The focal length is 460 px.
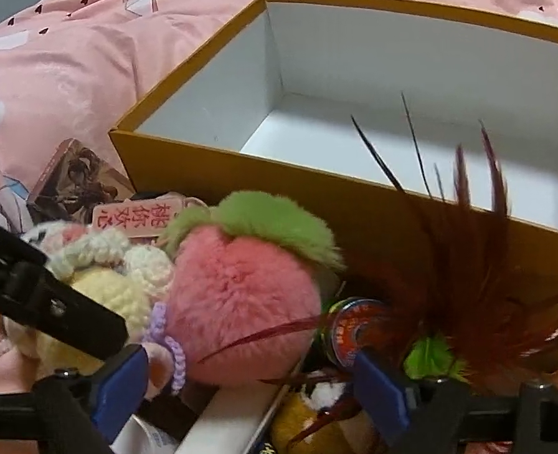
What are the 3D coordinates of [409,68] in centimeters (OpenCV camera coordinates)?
(11.6, -14.0, 38.7)

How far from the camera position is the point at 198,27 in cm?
45.7

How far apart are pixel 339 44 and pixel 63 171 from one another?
257 mm

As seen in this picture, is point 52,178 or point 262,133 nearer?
point 52,178

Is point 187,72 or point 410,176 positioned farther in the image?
point 410,176

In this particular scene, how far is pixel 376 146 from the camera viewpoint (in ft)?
1.324

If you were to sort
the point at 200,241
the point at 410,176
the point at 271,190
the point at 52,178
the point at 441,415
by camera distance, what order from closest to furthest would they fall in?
the point at 441,415, the point at 200,241, the point at 271,190, the point at 52,178, the point at 410,176

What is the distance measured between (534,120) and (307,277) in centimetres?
29.1

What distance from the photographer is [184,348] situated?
0.608 ft

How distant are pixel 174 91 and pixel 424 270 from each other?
0.206 m

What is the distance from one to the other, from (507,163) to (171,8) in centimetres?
42.6

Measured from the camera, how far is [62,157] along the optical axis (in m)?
0.318

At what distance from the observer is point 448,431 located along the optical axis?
73 millimetres

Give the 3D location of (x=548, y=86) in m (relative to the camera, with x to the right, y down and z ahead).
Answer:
(0.225, -0.117, 0.330)

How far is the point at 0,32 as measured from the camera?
551 millimetres

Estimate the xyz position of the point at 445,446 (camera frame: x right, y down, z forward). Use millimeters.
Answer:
(28, 36, 68)

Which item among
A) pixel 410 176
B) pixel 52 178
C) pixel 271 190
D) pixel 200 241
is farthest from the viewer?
pixel 410 176

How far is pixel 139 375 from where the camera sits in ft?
0.387

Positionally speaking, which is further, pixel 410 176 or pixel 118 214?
pixel 410 176

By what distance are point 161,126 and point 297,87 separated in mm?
183

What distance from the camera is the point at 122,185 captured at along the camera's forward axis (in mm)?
339

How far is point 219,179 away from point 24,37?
1.495 ft

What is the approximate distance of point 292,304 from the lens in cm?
19.2
